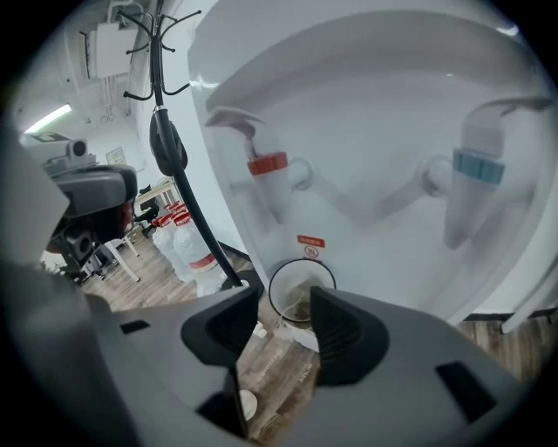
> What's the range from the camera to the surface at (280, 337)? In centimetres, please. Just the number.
46.4
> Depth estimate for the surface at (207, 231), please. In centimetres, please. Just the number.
52.7
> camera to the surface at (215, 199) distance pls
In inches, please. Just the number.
32.0
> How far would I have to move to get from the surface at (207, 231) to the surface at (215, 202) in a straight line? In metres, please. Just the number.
0.374
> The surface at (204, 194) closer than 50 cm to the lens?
no
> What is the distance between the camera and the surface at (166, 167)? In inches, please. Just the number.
15.8
